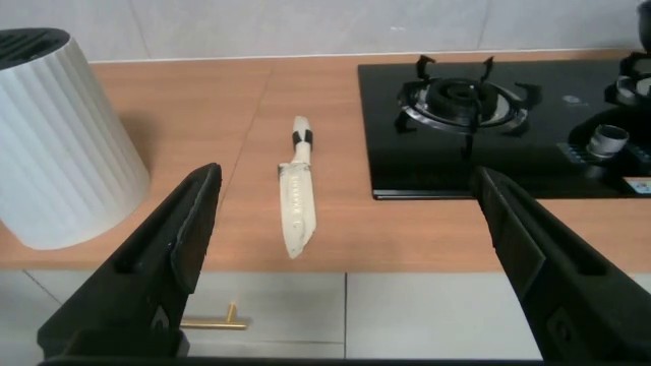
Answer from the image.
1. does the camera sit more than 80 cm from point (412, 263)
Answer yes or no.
no
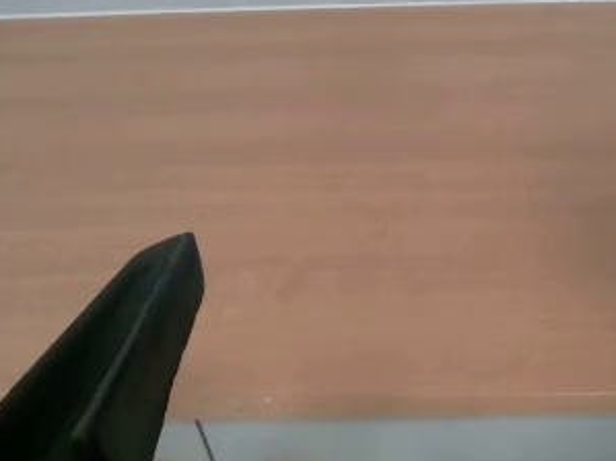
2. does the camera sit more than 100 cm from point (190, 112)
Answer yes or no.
no
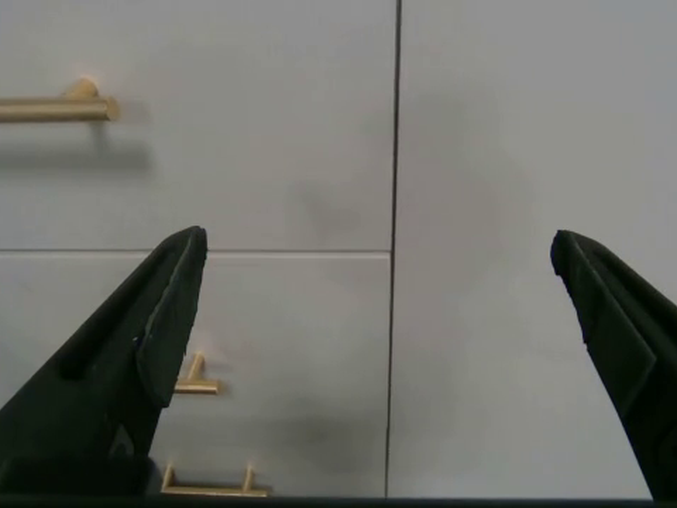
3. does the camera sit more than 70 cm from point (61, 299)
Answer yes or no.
no
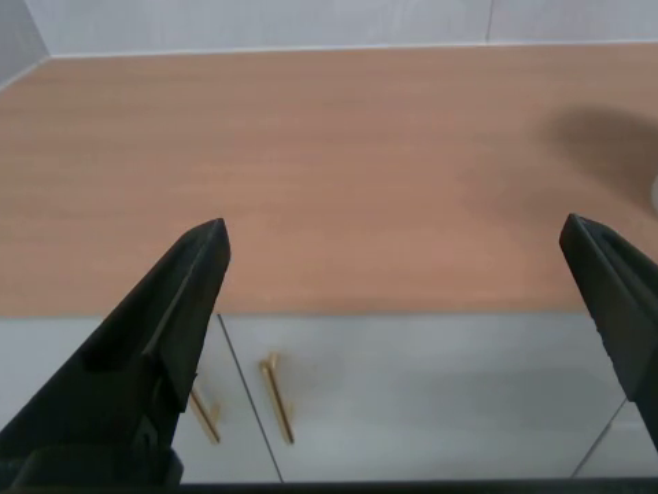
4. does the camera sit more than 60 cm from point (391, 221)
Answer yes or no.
no
